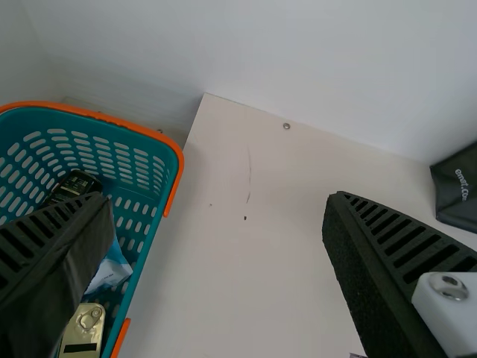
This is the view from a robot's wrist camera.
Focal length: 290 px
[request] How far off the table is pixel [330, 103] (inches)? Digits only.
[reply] 2.7
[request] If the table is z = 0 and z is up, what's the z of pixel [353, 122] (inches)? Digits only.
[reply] 1.7
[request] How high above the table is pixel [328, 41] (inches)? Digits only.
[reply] 6.8
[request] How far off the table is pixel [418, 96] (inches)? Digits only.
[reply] 5.5
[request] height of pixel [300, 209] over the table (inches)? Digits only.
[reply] 0.0
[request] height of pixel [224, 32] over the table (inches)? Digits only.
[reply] 5.2
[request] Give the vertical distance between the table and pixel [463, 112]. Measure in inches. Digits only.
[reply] 5.5
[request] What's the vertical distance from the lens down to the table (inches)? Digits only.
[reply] 17.0
